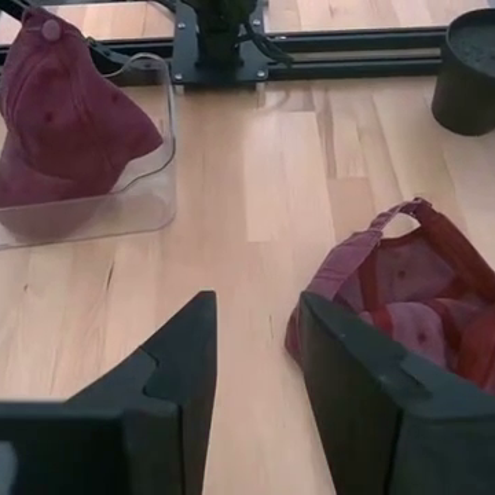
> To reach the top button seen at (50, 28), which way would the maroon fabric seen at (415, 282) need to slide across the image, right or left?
Left
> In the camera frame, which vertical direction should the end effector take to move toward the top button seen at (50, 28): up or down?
Up
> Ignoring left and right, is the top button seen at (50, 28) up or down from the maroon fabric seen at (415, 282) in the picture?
Up
